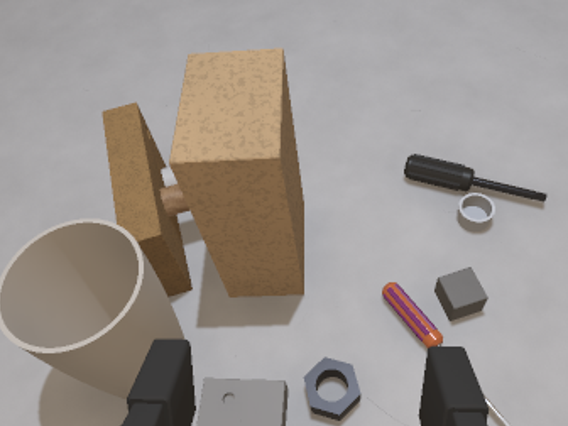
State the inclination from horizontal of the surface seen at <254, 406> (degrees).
0°

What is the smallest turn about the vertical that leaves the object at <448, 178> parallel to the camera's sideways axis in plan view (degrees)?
22°

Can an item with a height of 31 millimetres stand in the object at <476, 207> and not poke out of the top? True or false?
false

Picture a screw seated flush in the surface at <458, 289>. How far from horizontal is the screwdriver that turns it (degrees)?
90°

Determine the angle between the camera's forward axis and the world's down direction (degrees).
35°

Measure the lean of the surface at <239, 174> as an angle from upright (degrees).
0°

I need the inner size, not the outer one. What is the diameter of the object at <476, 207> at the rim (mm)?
26 millimetres

